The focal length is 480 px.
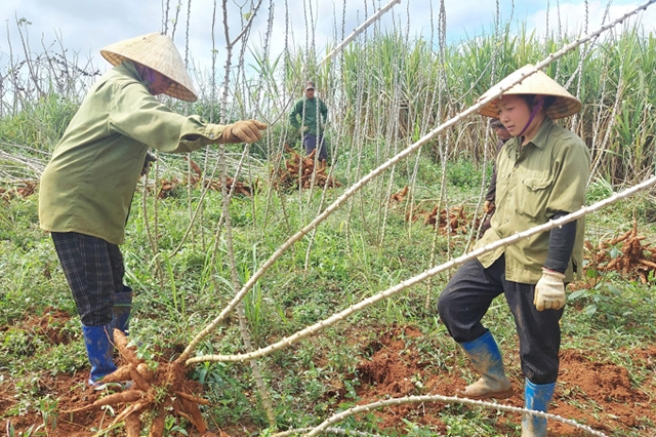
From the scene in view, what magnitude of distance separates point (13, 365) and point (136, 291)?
0.76 m

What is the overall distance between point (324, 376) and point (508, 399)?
89cm

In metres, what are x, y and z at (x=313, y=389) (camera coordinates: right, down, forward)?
(-0.07, 0.75, 2.11)

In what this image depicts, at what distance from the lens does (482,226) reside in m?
2.67

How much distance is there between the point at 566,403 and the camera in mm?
2207

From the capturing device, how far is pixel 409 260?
12.4ft

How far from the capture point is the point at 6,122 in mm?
8492

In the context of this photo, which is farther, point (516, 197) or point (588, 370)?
point (588, 370)

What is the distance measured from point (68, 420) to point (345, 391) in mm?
1129

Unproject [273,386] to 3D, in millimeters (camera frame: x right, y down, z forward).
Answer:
(-249, 761, 2170)

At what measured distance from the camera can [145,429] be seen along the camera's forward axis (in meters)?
1.63

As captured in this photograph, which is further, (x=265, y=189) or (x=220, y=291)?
(x=265, y=189)

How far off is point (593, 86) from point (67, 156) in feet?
22.2

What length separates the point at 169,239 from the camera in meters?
3.79

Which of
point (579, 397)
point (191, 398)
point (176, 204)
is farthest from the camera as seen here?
point (176, 204)

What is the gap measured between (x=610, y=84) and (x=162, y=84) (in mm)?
6519

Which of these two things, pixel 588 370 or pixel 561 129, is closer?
pixel 561 129

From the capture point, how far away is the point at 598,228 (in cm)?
471

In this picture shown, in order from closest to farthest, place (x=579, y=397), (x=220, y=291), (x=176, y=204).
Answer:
(x=579, y=397)
(x=220, y=291)
(x=176, y=204)

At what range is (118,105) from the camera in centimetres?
172

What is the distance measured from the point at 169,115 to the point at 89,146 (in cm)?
59

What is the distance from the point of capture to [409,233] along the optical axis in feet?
13.3

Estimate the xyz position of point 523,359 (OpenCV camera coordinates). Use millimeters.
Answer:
(756, 545, 1849)
